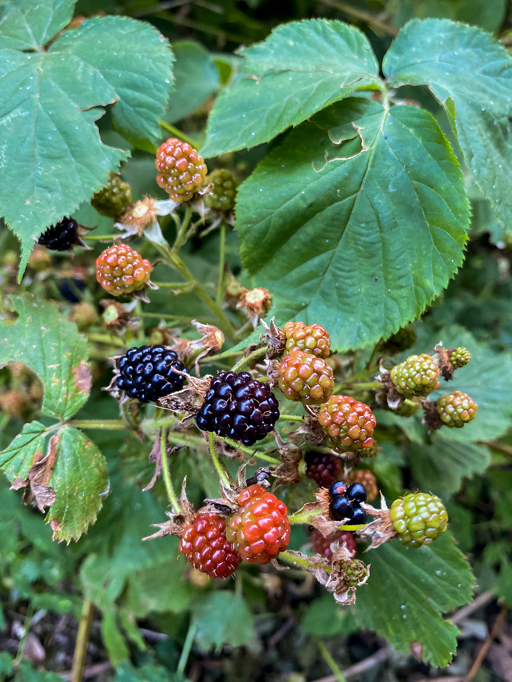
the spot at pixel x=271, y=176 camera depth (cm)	19.0
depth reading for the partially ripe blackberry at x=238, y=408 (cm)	13.5
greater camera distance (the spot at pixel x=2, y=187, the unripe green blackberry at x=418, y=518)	spot at pixel x=2, y=187
